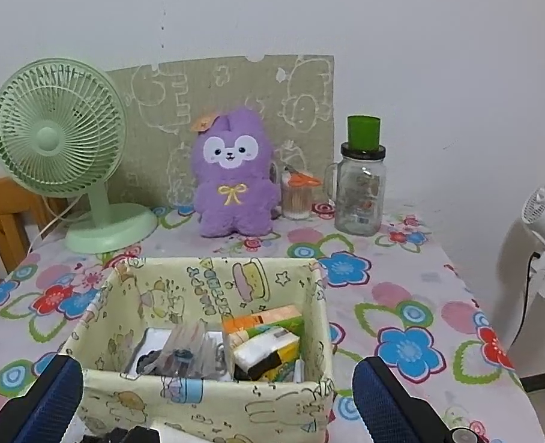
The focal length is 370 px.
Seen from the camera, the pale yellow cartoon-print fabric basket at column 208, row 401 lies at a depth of 21.2 centimetres.
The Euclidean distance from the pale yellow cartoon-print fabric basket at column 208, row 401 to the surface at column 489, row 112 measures 73.9 centimetres.
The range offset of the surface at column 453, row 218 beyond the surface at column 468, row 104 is 10.0 centimetres.
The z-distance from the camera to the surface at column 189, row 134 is 67.1 centimetres.
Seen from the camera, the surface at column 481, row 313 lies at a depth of 41.1 centimetres.
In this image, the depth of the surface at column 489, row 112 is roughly 64.5 centimetres.
